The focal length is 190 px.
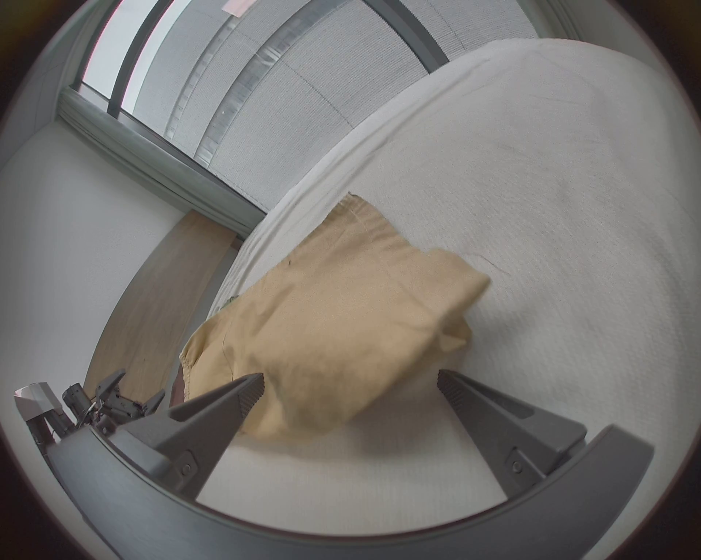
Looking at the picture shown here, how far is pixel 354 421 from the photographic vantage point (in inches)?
3.98

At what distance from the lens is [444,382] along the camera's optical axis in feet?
0.249

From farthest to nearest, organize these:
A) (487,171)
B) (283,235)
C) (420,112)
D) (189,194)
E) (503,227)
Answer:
(189,194), (283,235), (420,112), (487,171), (503,227)

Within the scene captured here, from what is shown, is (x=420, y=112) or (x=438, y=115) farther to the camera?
(x=420, y=112)

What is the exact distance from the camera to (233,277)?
0.770m

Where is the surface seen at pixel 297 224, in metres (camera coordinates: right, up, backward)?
(-0.117, 0.127, -0.406)

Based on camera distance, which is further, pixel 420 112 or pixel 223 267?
pixel 223 267

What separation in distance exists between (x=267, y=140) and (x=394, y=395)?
4.036 ft

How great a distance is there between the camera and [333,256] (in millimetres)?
181

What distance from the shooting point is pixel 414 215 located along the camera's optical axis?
0.503 ft

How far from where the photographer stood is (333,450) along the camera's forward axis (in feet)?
0.326

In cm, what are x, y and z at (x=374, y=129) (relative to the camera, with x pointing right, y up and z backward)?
(6.5, 40.0, -41.8)

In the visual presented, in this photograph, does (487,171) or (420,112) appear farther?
(420,112)

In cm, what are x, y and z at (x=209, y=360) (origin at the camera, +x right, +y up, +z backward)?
(-20.3, -11.5, -22.4)

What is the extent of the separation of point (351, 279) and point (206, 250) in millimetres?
1286

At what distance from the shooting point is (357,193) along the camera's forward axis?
0.861 feet

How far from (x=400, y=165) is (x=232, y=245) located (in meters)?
1.356

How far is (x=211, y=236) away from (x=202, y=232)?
0.223 ft

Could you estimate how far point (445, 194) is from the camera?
139mm

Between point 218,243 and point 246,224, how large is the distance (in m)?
0.234

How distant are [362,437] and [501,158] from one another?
0.224 meters

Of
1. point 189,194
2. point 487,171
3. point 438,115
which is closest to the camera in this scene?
point 487,171

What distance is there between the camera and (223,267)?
3.607 ft
